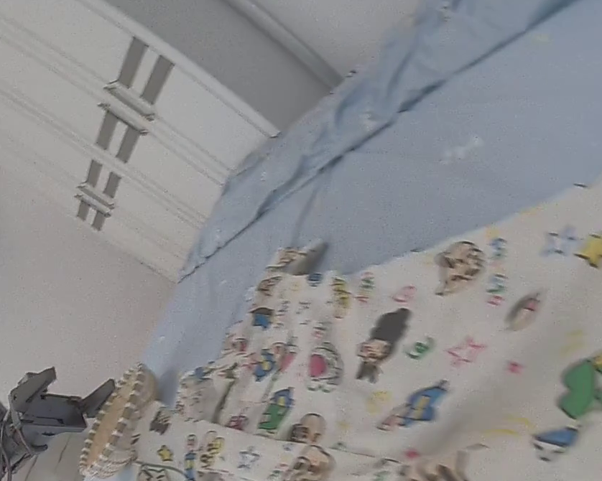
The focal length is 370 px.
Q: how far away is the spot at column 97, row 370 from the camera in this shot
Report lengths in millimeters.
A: 3058 mm
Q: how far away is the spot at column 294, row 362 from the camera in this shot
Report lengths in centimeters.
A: 38.2 cm
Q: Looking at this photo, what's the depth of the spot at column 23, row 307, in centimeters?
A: 287.9 cm
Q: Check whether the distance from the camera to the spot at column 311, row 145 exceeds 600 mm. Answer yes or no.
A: Yes
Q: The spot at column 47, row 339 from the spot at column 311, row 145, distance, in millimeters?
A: 3301 mm
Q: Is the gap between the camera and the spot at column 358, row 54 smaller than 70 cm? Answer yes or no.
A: No
